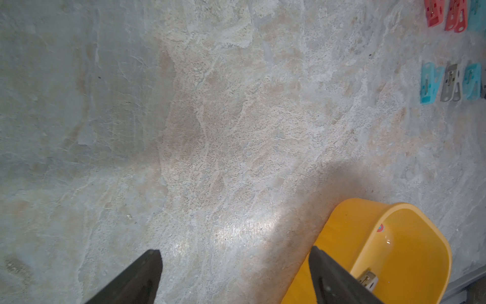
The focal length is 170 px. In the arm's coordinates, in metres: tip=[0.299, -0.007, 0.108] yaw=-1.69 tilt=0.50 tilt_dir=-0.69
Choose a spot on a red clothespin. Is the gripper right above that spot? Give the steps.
Red clothespin: pixel (432, 15)
Spot straight below the gripper: (211, 201)
Gap right in the image ≈ 0.336 m
Gap up in the image ≈ 0.245 m
Image right, in the arm's axes = (cos(yaw), sin(yaw)) = (cos(-1.69), sin(-1.69)) = (-0.119, -0.993)
Image up, in the arm's axes = (-sin(yaw), cos(yaw)) = (0.993, -0.119)
Move = gap right · image right + gap up · image up = 0.336 · (-0.119, -0.993) + 0.245 · (0.993, -0.119) = (0.203, -0.363) m
Goal = tip + move = (0.299, -0.007) + (0.203, -0.363) = (0.502, -0.370) m
Length of the move = √(0.203² + (-0.363)²) = 0.416 m
Lined up (within 0.02 m)? 0.416 ≥ 0.02, so no
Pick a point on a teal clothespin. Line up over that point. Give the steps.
Teal clothespin: pixel (432, 74)
Spot straight below the gripper: (211, 201)
Gap right in the image ≈ 0.354 m
Gap up in the image ≈ 0.166 m
Image right, in the arm's axes = (cos(yaw), sin(yaw)) = (cos(-1.69), sin(-1.69)) = (-0.119, -0.993)
Image up, in the arm's axes = (-sin(yaw), cos(yaw)) = (0.993, -0.119)
Move = gap right · image right + gap up · image up = 0.354 · (-0.119, -0.993) + 0.166 · (0.993, -0.119) = (0.123, -0.371) m
Goal = tip + move = (0.299, -0.007) + (0.123, -0.371) = (0.422, -0.378) m
Length of the move = √(0.123² + (-0.371)²) = 0.391 m
Lined up before the move (within 0.02 m)? 0.391 ≥ 0.02, so no
